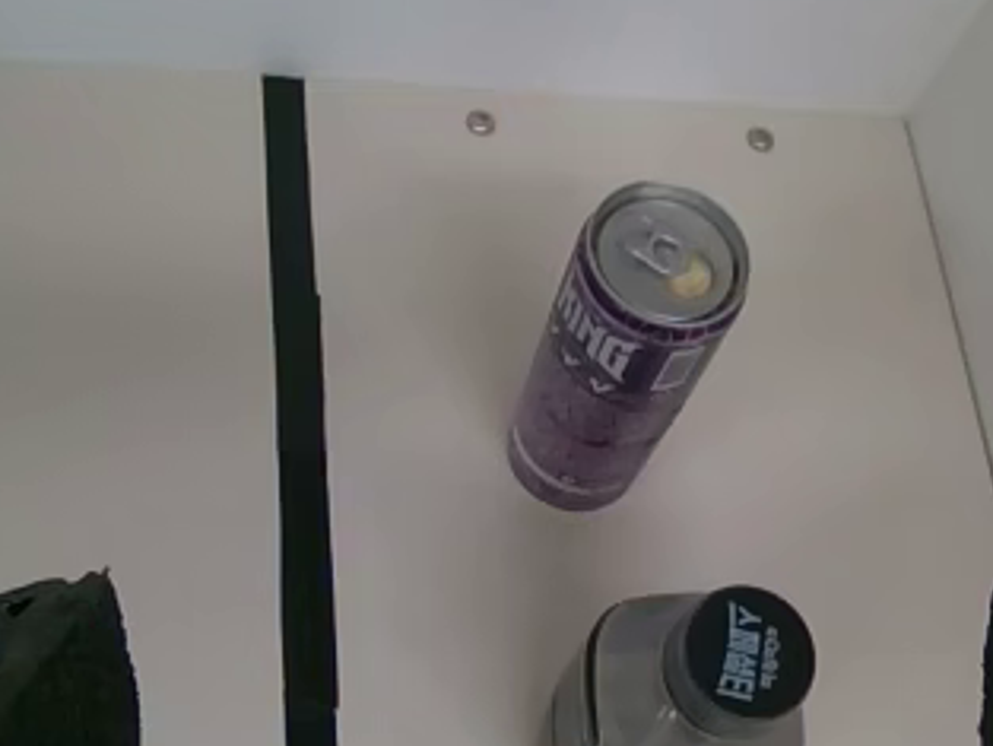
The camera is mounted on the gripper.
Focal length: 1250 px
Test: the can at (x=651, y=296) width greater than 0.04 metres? yes
